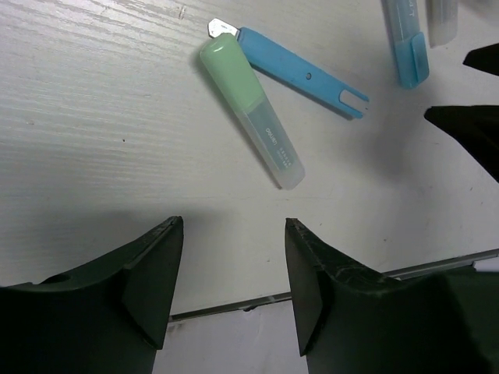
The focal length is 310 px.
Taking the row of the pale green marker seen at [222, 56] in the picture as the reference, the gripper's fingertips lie below it.
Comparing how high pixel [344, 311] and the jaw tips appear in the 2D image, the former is lower.
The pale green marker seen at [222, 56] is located 10 cm from the end effector's fingertips.
